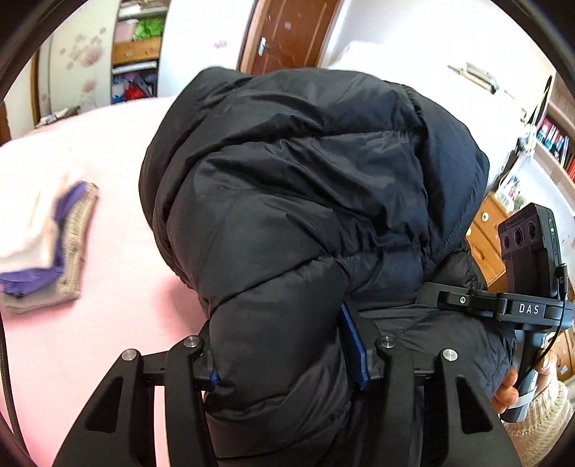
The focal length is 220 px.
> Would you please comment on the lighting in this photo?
The scene is brightly lit, with the pale surfaces looking washed out.
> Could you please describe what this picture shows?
A gripper with black jaws is at a bulky, shiny black padded item above a pale pink surface, with folded fabrics to the left, a hand at the right edge, and shelves and a wooden door in the background.
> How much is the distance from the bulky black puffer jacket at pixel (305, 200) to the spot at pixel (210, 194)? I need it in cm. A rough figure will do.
4
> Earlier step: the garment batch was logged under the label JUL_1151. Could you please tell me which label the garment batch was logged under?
The garment batch was logged under the label JUL_1151.
